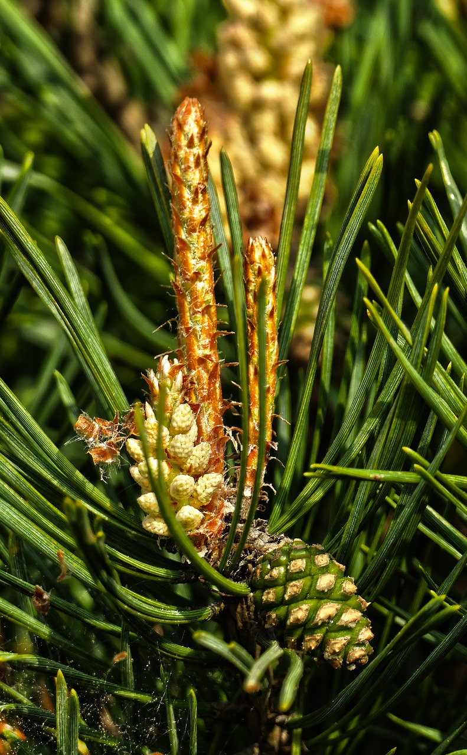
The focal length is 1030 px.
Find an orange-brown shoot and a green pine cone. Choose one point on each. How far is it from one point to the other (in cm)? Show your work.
Orange-brown shoot: at (196, 272), depth ≈ 17.1 cm
Green pine cone: at (313, 604), depth ≈ 16.8 cm
Gap in the image plane ≈ 5.8 cm
Depth gap = 17.1 - 16.8 = 0.3 cm
Total distance = √(gap in the image plane² + depth gap²) = √(5.8² + 0.3²) = 5.8 cm
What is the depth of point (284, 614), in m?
0.168
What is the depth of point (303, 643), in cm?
16.9
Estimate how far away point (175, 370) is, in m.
0.171
